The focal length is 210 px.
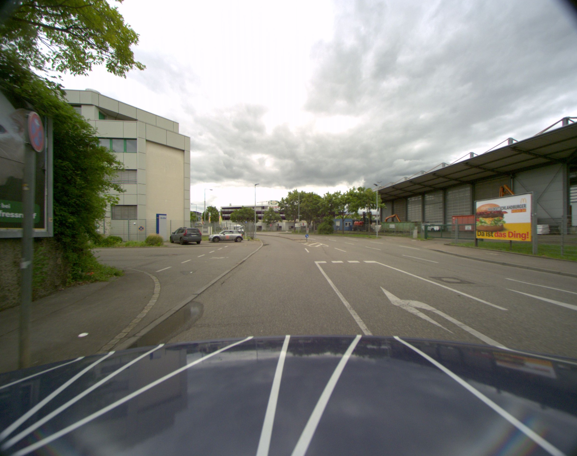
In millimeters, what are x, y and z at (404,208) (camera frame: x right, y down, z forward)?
(26979, -4533, 48958)

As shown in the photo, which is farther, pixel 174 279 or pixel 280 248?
pixel 280 248

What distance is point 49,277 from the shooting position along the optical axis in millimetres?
4791

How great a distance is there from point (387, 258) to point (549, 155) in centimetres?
2753

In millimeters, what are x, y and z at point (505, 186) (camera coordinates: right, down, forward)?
(27426, -5248, 26634)

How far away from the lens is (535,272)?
303 inches

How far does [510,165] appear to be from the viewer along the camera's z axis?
26.4 m

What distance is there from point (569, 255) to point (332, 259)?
1081cm

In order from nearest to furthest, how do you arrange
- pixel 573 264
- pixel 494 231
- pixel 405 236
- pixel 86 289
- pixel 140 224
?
pixel 86 289
pixel 573 264
pixel 494 231
pixel 140 224
pixel 405 236

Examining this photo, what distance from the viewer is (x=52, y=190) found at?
4890 millimetres

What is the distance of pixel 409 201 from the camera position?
155 ft

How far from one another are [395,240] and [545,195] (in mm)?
19517

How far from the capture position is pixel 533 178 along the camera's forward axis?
2576 cm

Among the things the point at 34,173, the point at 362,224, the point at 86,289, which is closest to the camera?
the point at 34,173

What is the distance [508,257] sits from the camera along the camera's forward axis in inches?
409

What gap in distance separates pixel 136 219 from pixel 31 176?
22804mm

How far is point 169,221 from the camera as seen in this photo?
25976 mm

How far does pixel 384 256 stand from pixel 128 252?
16.9 m

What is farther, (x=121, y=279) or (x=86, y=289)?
(x=121, y=279)

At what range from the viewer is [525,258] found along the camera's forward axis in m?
10.2

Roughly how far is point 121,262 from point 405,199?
5227cm

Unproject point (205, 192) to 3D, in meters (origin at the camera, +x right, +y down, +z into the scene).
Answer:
(-20.21, -8.56, 51.76)

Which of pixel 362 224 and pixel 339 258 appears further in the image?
pixel 362 224
